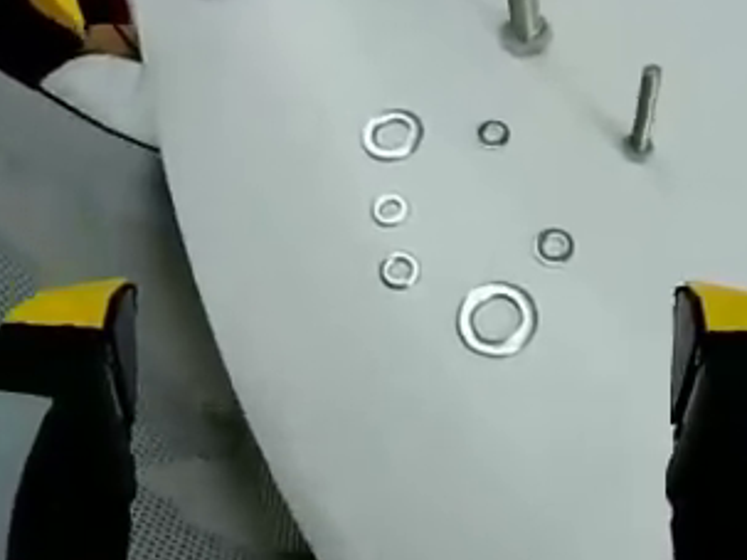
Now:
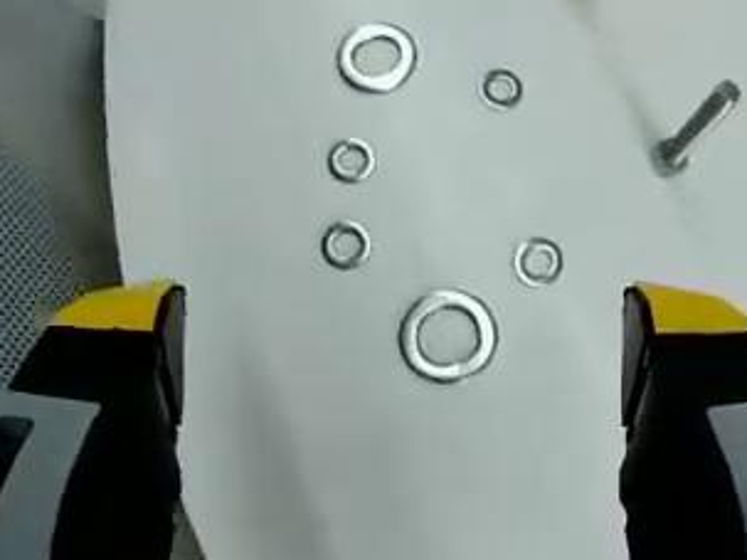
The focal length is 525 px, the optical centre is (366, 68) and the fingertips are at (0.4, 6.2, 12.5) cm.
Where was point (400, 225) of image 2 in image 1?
[438, 247]
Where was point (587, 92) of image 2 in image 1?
[561, 120]
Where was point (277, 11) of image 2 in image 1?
[303, 120]
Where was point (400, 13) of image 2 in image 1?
[400, 100]
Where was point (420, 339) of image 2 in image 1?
[474, 326]
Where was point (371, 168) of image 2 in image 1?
[405, 213]
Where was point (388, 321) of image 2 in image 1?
[445, 319]
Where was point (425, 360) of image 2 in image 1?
[482, 342]
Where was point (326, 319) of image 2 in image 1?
[394, 329]
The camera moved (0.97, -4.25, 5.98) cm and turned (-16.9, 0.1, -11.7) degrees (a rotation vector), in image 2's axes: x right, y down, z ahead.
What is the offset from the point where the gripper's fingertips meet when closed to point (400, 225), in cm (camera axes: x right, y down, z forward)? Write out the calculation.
Same point in image 1: (438, 247)
Lens distortion: small
Corrected for the turn = (438, 247) rotated by (16.9, -0.1, 11.7) degrees = (413, 97)
Shift in y = 97 - 225 = -128 px
Pixels from centre = 97 - 68 = 29 px
Depth = (focal length * move down - pixels from centre * move ahead) / shift = (525 * (-4.25) - 29 * 5.98) / (-128) = (-2231.25 - 173.42) / (-128) = -2404.67 / (-128) = 18.8 cm
Right of the camera: about 1.3 cm
Down from the camera: about 5.8 cm
Offset = (right, down, depth) - fingertips = (1.3, 5.8, 18.8) - (0.4, 6.2, 12.5) = (0.9, -0.4, 6.3) cm
Is that point where the fingertips would close? no
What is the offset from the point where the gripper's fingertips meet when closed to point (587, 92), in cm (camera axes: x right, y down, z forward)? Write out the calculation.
Same point in image 1: (561, 120)
Lens distortion: small
Corrected for the turn = (561, 120) rotated by (16.9, -0.1, 11.7) degrees = (562, 4)
Shift in y = 4 - 92 = -88 px
Pixels from centre = 4 - 68 = -64 px
Depth = (focal length * move down - pixels from centre * move ahead) / shift = (525 * (-4.25) - (-64) * 5.98) / (-88) = (-2231.25 - (-382.72)) / (-88) = -1848.53 / (-88) = 21.0 cm
Right of the camera: about 9.4 cm
Down from the camera: about 1.0 cm
Offset = (right, down, depth) - fingertips = (9.4, 1.0, 21.0) - (0.4, 6.2, 12.5) = (9.0, -5.2, 8.5) cm
Is that point where the fingertips would close? no
